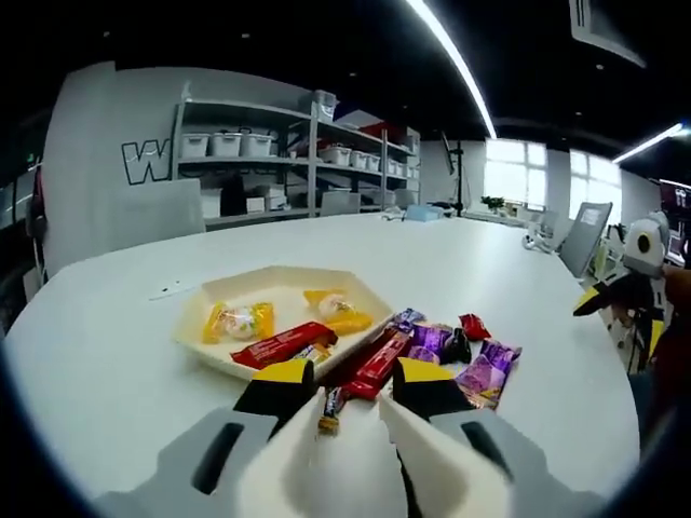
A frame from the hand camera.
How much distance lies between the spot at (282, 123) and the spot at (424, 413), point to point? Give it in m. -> Best guess: 2.8 m.
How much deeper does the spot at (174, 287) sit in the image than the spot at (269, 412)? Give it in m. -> By about 0.2 m.
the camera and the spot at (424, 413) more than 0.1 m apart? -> no
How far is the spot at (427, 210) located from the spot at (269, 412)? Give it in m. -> About 1.3 m apart.
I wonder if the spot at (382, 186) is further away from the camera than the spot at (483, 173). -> no
